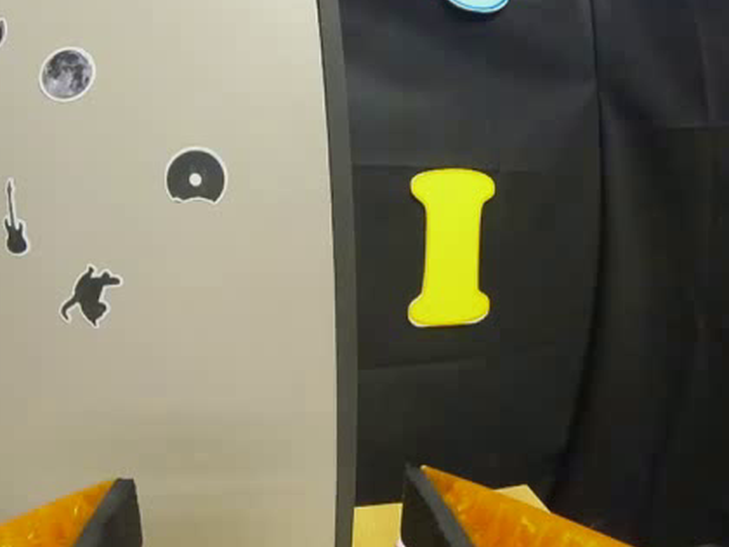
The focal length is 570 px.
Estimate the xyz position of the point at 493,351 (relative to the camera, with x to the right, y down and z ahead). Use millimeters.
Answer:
(286, 193, 1189)

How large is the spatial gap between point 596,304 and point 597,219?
0.225m

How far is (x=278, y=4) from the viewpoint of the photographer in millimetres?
381

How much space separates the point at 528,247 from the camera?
3.823ft

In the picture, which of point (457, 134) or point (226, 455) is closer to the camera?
point (226, 455)

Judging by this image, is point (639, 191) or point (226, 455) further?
point (639, 191)

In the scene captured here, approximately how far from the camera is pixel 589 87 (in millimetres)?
1151

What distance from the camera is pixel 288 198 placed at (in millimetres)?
410

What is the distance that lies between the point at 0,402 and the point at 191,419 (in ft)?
0.566

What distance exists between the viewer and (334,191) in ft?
1.362

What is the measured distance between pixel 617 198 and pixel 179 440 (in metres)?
1.090

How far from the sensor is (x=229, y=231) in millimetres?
407

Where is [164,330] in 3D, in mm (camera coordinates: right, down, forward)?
(-154, 53, 411)

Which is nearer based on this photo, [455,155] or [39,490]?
[39,490]

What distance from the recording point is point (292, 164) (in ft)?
1.332

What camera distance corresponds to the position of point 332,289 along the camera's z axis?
42.9 centimetres

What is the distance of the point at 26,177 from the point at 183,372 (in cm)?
21.7

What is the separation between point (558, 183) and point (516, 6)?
44.0cm

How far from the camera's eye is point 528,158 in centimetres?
112.5

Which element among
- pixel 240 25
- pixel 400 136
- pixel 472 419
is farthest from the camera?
pixel 472 419

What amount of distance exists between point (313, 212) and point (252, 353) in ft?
0.436

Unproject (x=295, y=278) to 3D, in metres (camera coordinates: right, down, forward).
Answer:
(-0.052, 0.005, 0.422)

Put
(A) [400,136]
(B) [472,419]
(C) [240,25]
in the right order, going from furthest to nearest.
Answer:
(B) [472,419] > (A) [400,136] > (C) [240,25]
